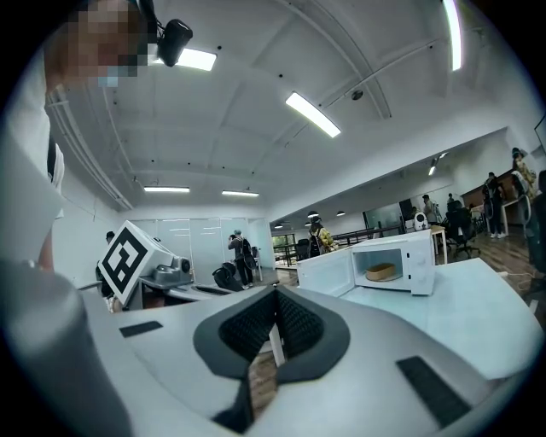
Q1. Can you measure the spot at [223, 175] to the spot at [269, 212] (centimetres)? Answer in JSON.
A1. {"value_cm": 262.4}

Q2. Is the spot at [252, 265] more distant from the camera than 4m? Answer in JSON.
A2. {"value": false}

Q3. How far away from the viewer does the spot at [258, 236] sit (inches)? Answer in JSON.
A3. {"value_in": 223.7}

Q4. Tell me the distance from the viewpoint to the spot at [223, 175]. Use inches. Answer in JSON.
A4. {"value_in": 159.4}

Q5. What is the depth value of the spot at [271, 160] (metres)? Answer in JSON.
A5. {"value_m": 3.978}

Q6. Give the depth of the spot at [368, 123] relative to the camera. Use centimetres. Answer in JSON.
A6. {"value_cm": 232.0}

